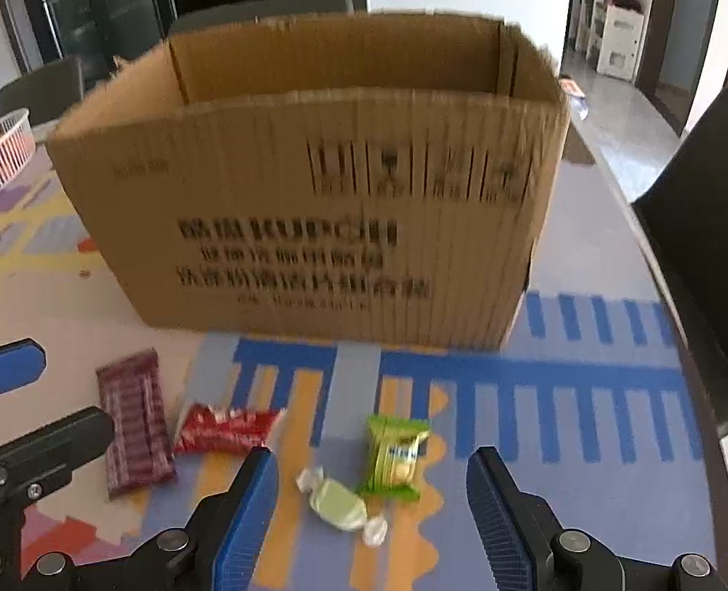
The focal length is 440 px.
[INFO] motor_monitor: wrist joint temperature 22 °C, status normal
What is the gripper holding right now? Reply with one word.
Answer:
Nothing
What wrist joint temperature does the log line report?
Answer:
22 °C
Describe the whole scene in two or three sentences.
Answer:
A large cardboard box with its top open stands on a table with a colourful patterned covering. Several wrapped snacks and sweets lie in front of it, and black and blue gripper parts show at the edges of the view. Dark chairs and a tiled floor can be seen in the background.
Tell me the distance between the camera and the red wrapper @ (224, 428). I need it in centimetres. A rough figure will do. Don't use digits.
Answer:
Twenty centimetres.
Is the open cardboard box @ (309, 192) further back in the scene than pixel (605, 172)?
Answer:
No.
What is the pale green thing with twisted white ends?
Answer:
It looks like a wrapped candy.
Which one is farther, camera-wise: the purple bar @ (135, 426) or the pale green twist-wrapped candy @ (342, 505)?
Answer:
The purple bar.
